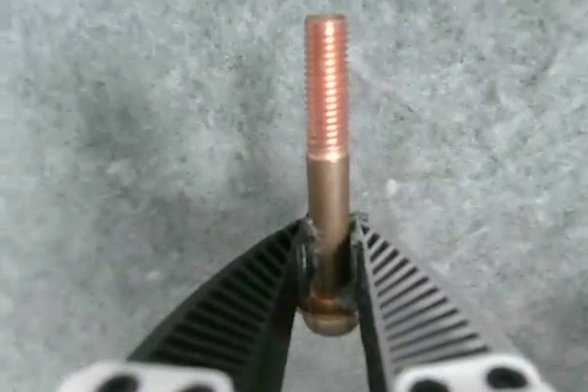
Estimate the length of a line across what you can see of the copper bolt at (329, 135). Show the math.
True span ≈ 7.8 cm
Edge pixels: (329, 15), (329, 334)
Span in the image = 334 − 15 = 319 px
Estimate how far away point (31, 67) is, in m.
0.185
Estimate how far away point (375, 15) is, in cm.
14.9
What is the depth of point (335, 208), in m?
0.115
